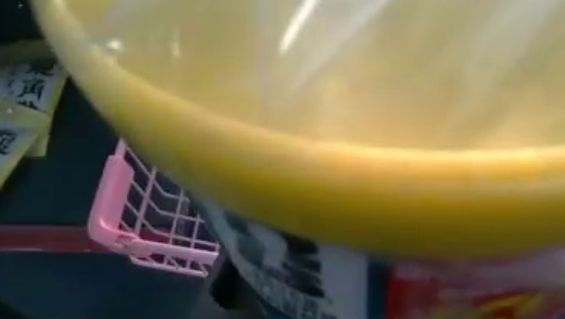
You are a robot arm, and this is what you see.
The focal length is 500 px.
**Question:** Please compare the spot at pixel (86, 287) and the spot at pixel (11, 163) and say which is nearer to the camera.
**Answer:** The spot at pixel (11, 163).

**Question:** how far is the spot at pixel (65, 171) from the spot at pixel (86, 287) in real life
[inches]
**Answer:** 17.0 in.

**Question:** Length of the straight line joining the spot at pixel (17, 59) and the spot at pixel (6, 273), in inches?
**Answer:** 20.7 in.

